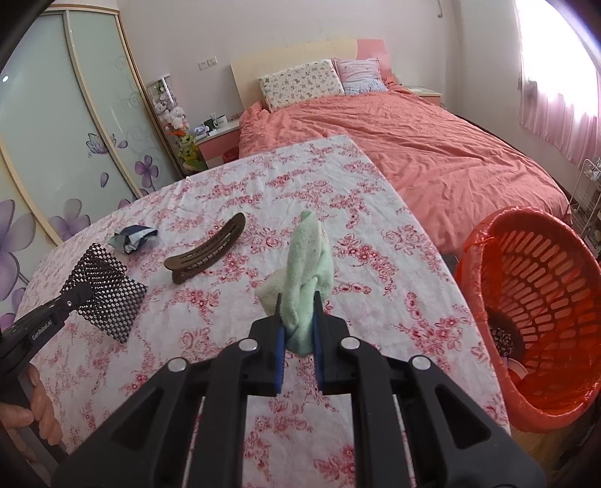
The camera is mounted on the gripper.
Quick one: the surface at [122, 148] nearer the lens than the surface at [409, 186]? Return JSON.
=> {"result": false}
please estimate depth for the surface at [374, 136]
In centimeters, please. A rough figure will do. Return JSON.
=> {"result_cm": 101}
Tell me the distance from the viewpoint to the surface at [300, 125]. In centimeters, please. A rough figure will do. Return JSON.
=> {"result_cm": 126}
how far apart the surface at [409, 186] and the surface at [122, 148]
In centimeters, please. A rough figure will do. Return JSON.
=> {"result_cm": 188}
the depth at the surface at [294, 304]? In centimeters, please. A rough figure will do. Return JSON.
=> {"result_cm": 10}
